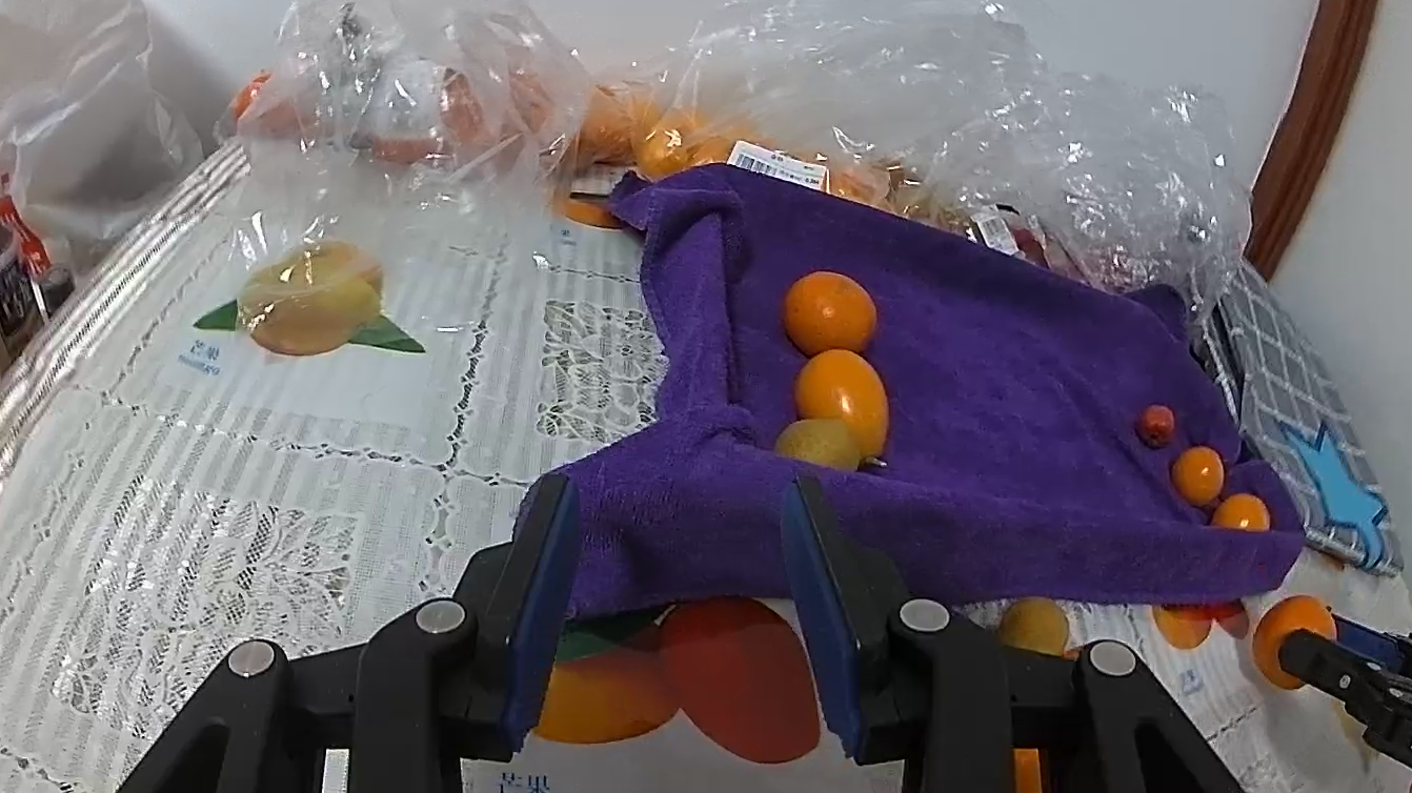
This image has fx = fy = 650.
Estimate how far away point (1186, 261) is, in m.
0.376
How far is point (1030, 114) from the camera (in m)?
0.405
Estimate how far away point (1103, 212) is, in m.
0.404
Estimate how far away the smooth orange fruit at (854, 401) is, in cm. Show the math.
Real span ≈ 3.5 cm
Opposite edges: (803, 368), (887, 422)
Span in pixels = √((887 - 803)² + (422 - 368)²) = 100 px
Depth = focal length × real span / span in pixels = 650 × 3.5 / 100 = 22.8 cm
